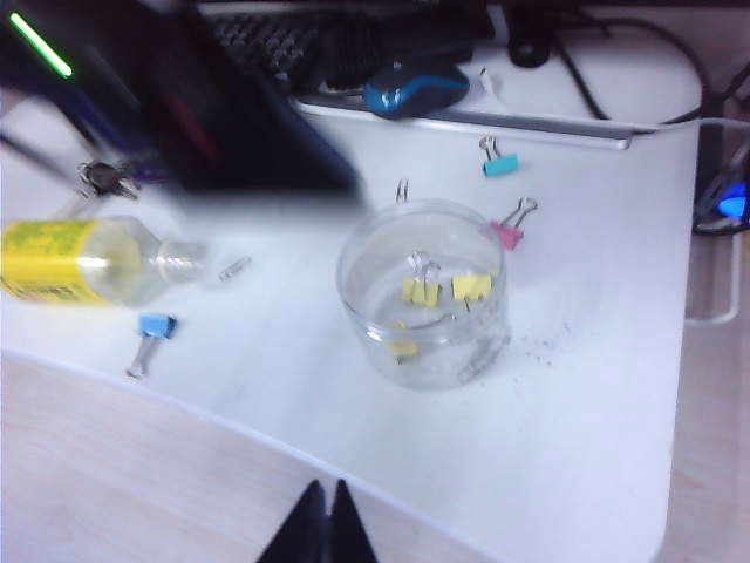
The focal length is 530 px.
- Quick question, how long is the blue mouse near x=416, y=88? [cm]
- 9.6 centimetres
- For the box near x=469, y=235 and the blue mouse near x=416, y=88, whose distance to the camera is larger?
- The blue mouse
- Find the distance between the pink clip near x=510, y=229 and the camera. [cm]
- 38.5 centimetres
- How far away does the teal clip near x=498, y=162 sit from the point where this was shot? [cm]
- 41.6 centimetres
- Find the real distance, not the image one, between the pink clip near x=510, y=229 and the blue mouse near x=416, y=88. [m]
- 0.157 metres
